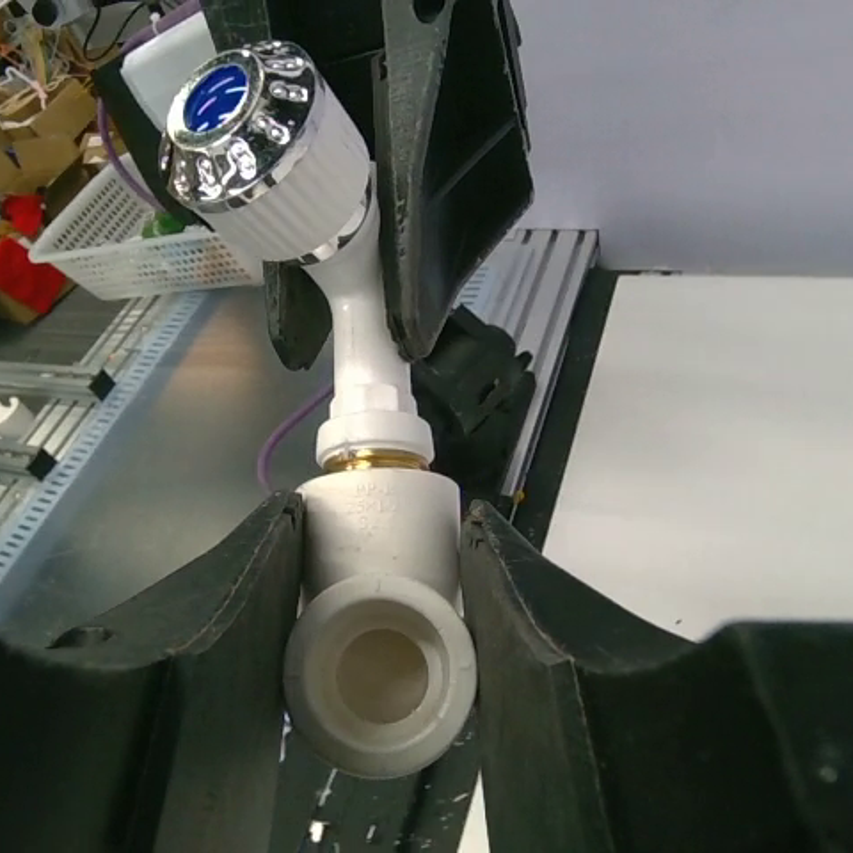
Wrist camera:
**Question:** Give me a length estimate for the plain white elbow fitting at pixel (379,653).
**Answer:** 5.7 cm

